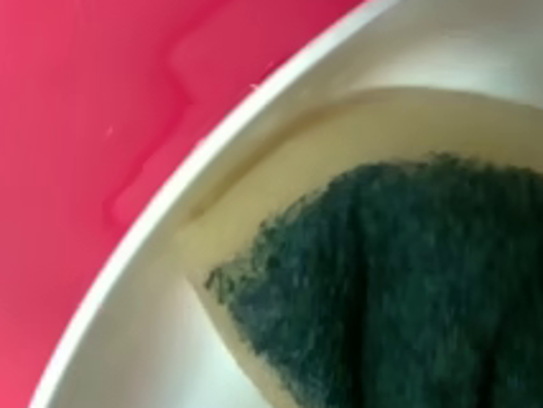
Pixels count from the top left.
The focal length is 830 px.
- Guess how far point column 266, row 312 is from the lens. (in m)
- 0.090m
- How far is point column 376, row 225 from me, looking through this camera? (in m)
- 0.087m
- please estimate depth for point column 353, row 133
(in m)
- 0.092m
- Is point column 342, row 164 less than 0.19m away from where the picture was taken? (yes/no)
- yes
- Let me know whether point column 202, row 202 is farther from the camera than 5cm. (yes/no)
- yes
